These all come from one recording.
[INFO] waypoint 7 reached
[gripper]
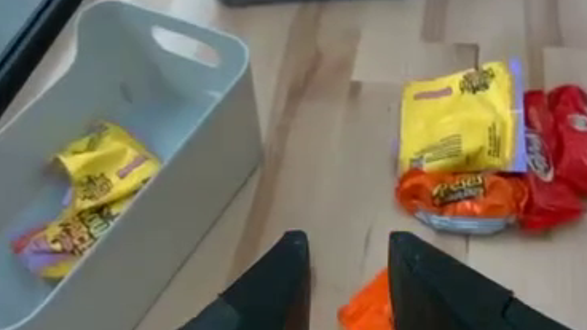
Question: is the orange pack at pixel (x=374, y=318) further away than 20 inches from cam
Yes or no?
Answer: no

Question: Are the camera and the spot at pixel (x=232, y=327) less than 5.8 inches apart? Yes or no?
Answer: yes

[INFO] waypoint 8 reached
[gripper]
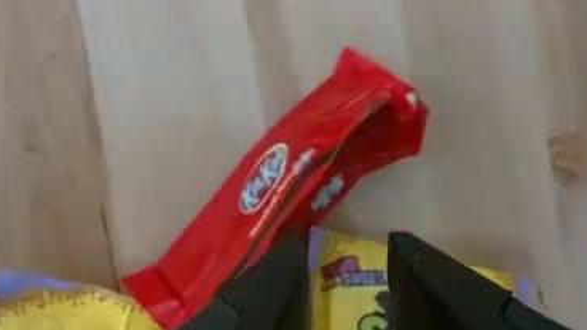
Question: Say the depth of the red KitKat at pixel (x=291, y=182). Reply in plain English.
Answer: The z-distance from the camera to the red KitKat at pixel (x=291, y=182) is 4.9 inches.

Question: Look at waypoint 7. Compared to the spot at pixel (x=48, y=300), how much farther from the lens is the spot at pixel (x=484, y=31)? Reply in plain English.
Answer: Compared with the spot at pixel (x=48, y=300), the spot at pixel (x=484, y=31) is farther from the lens by 6.4 inches.

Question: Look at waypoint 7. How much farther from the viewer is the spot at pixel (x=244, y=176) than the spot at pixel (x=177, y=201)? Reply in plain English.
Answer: The depth of the spot at pixel (x=244, y=176) minus the depth of the spot at pixel (x=177, y=201) comes out to 2.3 inches.

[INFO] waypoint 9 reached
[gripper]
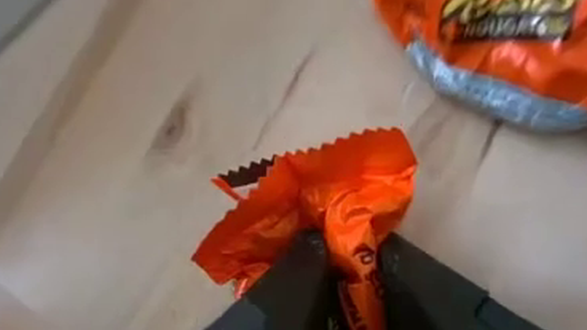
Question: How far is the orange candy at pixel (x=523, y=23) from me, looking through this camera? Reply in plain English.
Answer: By my estimate, the orange candy at pixel (x=523, y=23) is 4.6 inches from the camera.

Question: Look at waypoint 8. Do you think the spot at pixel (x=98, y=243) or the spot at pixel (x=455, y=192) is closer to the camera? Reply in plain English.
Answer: Of the spot at pixel (x=98, y=243) and the spot at pixel (x=455, y=192), the camera is closer to the spot at pixel (x=98, y=243).

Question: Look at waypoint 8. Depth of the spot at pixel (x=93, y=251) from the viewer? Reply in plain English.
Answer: The photo places the spot at pixel (x=93, y=251) at a depth of 5.4 inches.

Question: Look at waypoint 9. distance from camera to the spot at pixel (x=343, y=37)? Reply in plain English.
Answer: From where the picture was taken, the spot at pixel (x=343, y=37) is about 5.8 inches away.

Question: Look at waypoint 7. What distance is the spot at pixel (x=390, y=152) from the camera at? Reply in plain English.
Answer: From the lens, the spot at pixel (x=390, y=152) is about 13.0 inches away.

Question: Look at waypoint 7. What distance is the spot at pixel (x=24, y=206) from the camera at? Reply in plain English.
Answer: The distance from the camera to the spot at pixel (x=24, y=206) is 13.7 inches.

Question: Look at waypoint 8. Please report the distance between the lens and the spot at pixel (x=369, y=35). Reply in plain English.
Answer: The estimated depth of the spot at pixel (x=369, y=35) from the camera is 6.0 inches.

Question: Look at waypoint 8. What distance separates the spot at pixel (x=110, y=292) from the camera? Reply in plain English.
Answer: The range from the camera to the spot at pixel (x=110, y=292) is 5.2 inches.

